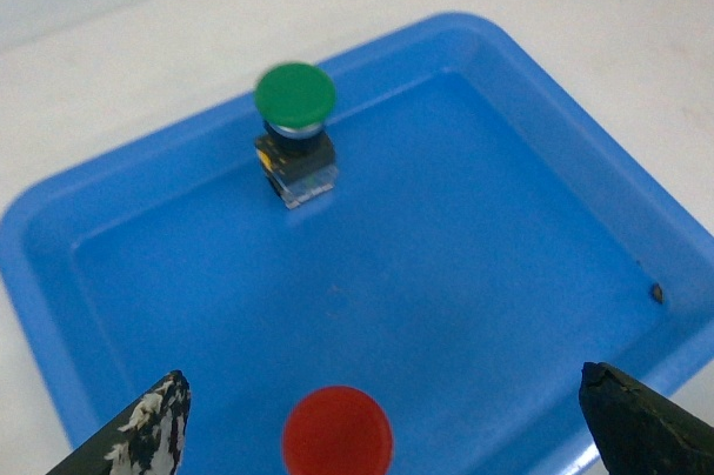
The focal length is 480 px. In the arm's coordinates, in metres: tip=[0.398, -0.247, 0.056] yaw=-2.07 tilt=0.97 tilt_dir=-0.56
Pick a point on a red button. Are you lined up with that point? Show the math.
Red button: pixel (338, 445)
Going straight down, the gripper lands at: (361, 431)
Offset right in the image ≈ -0.008 m
Offset up in the image ≈ -0.004 m
Image right, in the arm's axes = (cos(yaw), sin(yaw)) = (cos(-2.07), sin(-2.07)) = (-0.479, -0.878)
Image up, in the arm's axes = (-sin(yaw), cos(yaw)) = (0.878, -0.479)
Move = offset right × image right + offset up × image up = -0.008 × (-0.479, -0.878) + (-0.004) × (0.878, -0.479) = (0.000, 0.009) m
Goal = tip + move = (0.398, -0.247) + (0.000, 0.009) = (0.398, -0.238) m
Length of the move = √(0.000² + 0.009²) = 0.009 m
Lined up (within 0.02 m)? 0.009 < 0.02, so yes
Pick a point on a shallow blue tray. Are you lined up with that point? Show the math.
Shallow blue tray: pixel (44, 339)
Going straight down, the gripper lands at: (361, 431)
Offset right in the image ≈ -0.137 m
Offset up in the image ≈ 0.046 m
Image right, in the arm's axes = (cos(yaw), sin(yaw)) = (cos(-2.07), sin(-2.07)) = (-0.479, -0.878)
Image up, in the arm's axes = (-sin(yaw), cos(yaw)) = (0.878, -0.479)
Move = offset right × image right + offset up × image up = -0.137 × (-0.479, -0.878) + 0.046 × (0.878, -0.479) = (0.106, 0.098) m
Goal = tip + move = (0.398, -0.247) + (0.106, 0.098) = (0.504, -0.149) m
Length of the move = √(0.106² + 0.098²) = 0.144 m
Lined up (within 0.02 m)? 0.144 ≥ 0.02, so no
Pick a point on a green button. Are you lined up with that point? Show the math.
Green button: pixel (297, 99)
Going straight down, the gripper lands at: (361, 431)
Offset right in the image ≈ -0.025 m
Offset up in the image ≈ 0.145 m
Image right, in the arm's axes = (cos(yaw), sin(yaw)) = (cos(-2.07), sin(-2.07)) = (-0.479, -0.878)
Image up, in the arm's axes = (-sin(yaw), cos(yaw)) = (0.878, -0.479)
Move = offset right × image right + offset up × image up = -0.025 × (-0.479, -0.878) + 0.145 × (0.878, -0.479) = (0.139, -0.048) m
Goal = tip + move = (0.398, -0.247) + (0.139, -0.048) = (0.537, -0.295) m
Length of the move = √(0.139² + (-0.048)²) = 0.147 m
Lined up (within 0.02 m)? 0.147 ≥ 0.02, so no
